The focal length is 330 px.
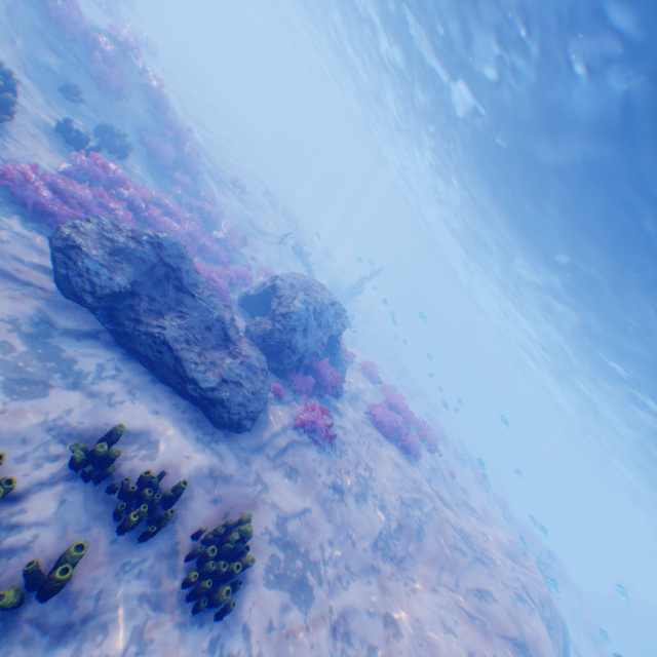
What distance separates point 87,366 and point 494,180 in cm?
2176

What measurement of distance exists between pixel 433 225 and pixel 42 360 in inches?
1767

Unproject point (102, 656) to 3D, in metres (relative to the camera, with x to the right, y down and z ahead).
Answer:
(-2.46, 3.57, 3.57)

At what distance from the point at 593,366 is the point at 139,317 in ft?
94.6

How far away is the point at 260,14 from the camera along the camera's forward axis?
69.3 metres

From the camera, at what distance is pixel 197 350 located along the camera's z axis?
6.57 metres

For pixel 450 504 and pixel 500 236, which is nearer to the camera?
pixel 450 504

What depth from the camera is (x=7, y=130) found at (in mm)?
7418

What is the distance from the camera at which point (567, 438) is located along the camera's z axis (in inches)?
2133

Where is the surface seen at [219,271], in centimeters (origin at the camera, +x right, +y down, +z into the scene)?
(-418, -218, 1255)

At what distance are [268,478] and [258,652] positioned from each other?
103 inches

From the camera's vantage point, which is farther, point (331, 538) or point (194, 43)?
point (194, 43)

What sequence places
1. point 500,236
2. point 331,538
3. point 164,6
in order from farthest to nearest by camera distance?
point 164,6 > point 500,236 > point 331,538

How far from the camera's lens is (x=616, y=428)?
27.8 m

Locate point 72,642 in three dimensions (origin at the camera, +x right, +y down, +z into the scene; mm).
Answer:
(-2740, 3354, 3514)

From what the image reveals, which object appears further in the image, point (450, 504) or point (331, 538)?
point (450, 504)

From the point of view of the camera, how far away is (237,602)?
15.6 feet

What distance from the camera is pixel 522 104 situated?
13.1m

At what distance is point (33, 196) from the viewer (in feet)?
22.2

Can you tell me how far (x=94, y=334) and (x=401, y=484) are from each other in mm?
8963

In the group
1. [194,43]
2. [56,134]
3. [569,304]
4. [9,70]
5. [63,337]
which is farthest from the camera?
[194,43]

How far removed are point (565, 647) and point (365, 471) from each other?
8.98 metres

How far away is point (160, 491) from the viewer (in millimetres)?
5047
